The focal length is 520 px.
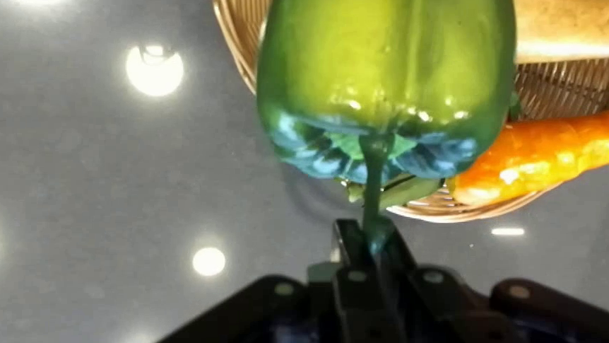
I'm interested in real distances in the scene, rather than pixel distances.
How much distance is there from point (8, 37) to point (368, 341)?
0.27m

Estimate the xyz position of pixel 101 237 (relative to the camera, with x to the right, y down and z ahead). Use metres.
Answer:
(-0.136, 0.044, 0.337)

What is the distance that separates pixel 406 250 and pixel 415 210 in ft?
0.48

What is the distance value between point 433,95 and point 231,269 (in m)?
0.25

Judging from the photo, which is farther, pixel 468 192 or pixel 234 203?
pixel 234 203

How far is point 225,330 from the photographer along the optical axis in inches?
4.00

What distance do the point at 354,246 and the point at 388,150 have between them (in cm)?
2.9

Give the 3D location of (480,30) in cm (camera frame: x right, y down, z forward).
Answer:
(4.5, -3.6, 14.0)

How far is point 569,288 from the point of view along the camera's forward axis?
40.9 centimetres

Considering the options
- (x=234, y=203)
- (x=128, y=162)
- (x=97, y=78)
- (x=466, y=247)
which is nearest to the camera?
(x=97, y=78)

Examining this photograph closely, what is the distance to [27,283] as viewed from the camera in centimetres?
34.4

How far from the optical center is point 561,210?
380 millimetres

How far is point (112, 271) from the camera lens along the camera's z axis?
34.9cm

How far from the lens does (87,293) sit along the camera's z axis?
353 mm

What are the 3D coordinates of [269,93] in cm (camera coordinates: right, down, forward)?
(-1.1, -2.3, 15.6)

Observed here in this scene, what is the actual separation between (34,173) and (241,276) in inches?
5.99

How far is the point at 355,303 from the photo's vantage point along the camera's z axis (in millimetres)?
114

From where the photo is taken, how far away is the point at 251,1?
0.25m

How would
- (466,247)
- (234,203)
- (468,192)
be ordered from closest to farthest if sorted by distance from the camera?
1. (468,192)
2. (234,203)
3. (466,247)

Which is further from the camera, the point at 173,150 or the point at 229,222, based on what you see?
the point at 229,222

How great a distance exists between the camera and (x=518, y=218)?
37.8 cm

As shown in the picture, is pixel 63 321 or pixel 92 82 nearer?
pixel 92 82

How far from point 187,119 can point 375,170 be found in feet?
0.61
